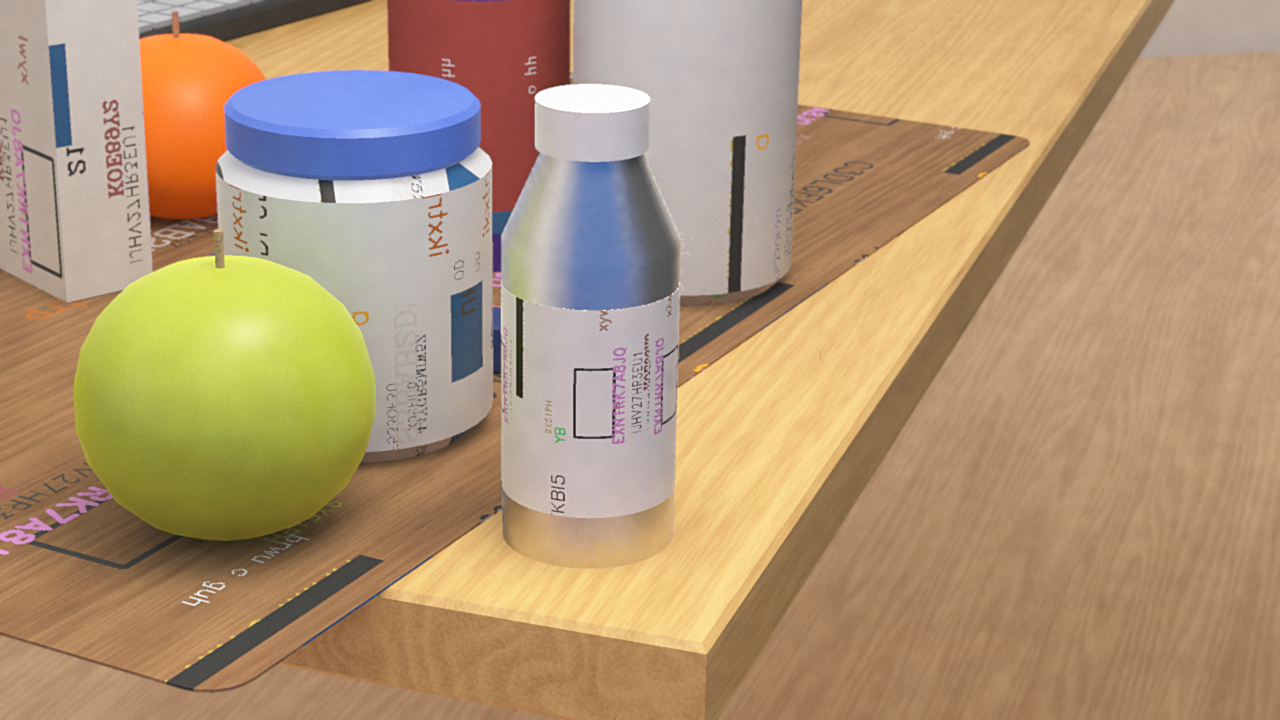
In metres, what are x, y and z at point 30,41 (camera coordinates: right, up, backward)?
(-0.209, 0.109, -0.800)

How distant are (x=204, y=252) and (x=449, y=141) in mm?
236

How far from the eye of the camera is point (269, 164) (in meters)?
0.666

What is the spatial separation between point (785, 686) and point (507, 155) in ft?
4.265

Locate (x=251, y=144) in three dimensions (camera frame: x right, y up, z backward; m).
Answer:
(-0.111, 0.062, -0.669)

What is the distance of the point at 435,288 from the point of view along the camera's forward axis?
68.0 centimetres

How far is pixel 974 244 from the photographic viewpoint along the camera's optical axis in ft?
2.988

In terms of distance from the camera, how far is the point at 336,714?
2.024 m

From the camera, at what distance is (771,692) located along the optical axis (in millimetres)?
2075

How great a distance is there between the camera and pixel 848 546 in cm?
236.4

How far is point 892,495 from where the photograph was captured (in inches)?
97.87

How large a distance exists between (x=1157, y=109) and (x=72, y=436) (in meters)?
3.554

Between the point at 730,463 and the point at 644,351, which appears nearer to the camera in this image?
the point at 644,351

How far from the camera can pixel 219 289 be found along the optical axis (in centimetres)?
61.5

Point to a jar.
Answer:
(377, 230)

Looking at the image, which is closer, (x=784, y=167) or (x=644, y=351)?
(x=644, y=351)

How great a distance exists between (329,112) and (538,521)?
0.138 m

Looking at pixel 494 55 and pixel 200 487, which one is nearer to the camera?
pixel 200 487
